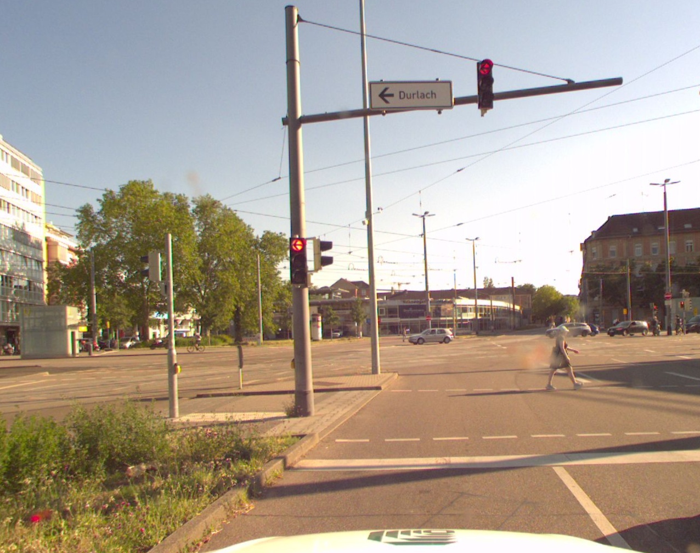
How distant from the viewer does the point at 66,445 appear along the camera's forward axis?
19.1 ft

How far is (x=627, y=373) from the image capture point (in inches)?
625

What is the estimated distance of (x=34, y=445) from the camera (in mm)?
5710

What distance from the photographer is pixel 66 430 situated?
19.2 ft

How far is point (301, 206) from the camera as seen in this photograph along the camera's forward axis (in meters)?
9.85

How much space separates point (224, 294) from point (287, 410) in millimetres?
63247

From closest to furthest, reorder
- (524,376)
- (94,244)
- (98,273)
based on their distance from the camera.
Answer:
(524,376)
(98,273)
(94,244)

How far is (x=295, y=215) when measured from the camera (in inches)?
385

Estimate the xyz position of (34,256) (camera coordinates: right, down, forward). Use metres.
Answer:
(-38.00, -2.08, 70.01)

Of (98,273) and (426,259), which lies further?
(98,273)

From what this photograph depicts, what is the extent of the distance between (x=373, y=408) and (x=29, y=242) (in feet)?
231

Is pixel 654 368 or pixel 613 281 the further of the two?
pixel 613 281

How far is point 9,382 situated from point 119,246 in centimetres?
4635

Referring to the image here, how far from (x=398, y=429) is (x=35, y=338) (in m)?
47.5

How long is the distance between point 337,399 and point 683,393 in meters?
7.95

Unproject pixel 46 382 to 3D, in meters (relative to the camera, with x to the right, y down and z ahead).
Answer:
(-11.01, 3.91, 20.61)

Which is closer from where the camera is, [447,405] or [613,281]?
[447,405]

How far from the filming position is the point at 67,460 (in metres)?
5.88

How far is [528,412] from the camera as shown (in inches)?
360

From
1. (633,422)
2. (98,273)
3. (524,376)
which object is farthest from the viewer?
(98,273)

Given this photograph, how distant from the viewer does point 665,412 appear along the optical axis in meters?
8.65

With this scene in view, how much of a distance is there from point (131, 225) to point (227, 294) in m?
14.2

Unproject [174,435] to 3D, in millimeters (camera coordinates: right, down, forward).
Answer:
(-2083, 1918, 6548)
